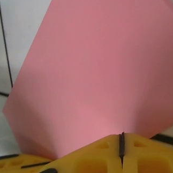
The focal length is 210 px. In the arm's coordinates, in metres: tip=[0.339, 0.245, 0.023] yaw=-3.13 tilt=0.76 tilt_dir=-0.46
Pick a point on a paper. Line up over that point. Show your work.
Paper: pixel (112, 60)
Going straight down, the gripper lands at: (137, 136)
Offset right in the picture ~ -0.014 m
Offset up in the picture ~ 0.036 m
Picture right, in the arm's axes = (cos(yaw), sin(yaw)) = (cos(-3.13), sin(-3.13)) = (-1.000, -0.012)
Picture up, in the arm's axes = (-sin(yaw), cos(yaw)) = (0.012, -1.000)
Move = offset right * picture right + offset up * picture up = -0.014 * (-1.000, -0.012) + 0.036 * (0.012, -1.000) = (0.014, -0.036) m
New position = tip + move = (0.339, 0.245) + (0.014, -0.036) = (0.353, 0.209) m
Length of the move = sqrt(0.014**2 + (-0.036)**2) = 0.039 m
Lined up to begin with (within 0.02 m)? 0.039 >= 0.02, so no
